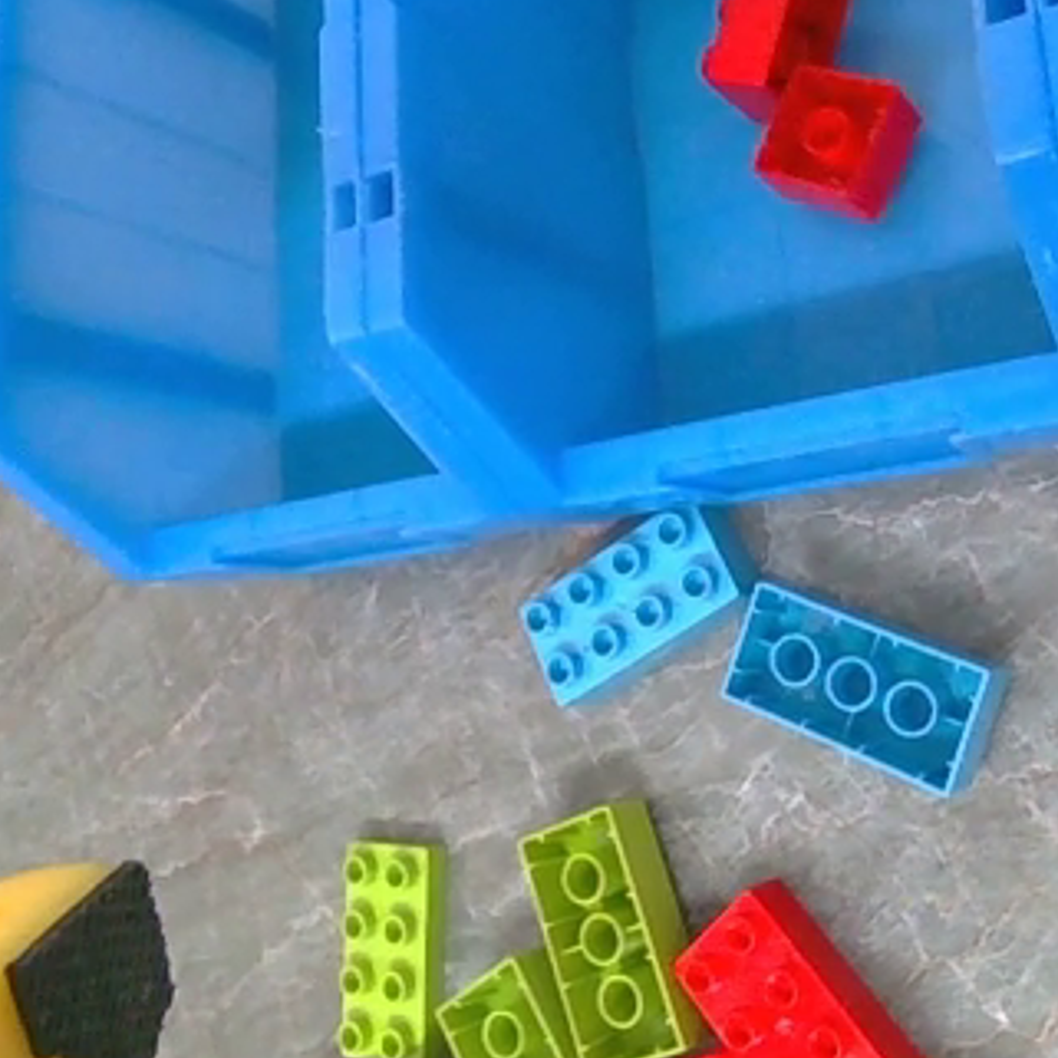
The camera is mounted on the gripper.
- longest side of the angled light blue brick near column 848, row 680: 0.067 m.
- the angled light blue brick near column 848, row 680 grasp width: 0.033 m.
- the angled light blue brick near column 848, row 680 observed depth: 0.322 m.
- the red lego near column 766, row 977 range from camera: 0.315 m.
- the blue bin near column 578, row 291 camera distance: 0.344 m.
